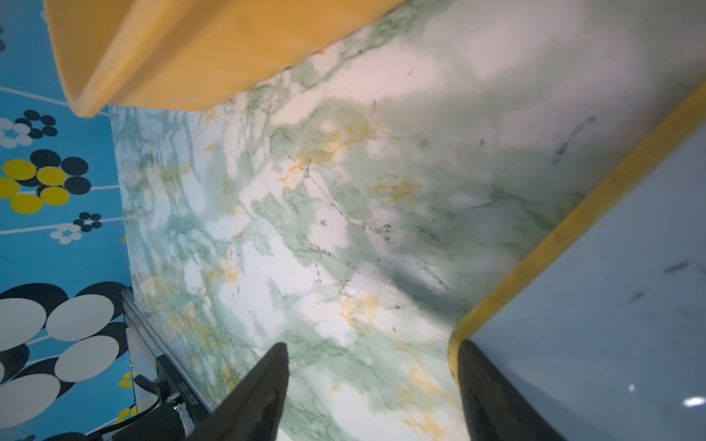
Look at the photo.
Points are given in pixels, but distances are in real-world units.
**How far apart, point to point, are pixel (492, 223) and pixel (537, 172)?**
2.1 cm.

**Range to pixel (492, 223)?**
9.1 cm.

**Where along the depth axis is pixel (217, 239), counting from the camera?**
21.5 cm.

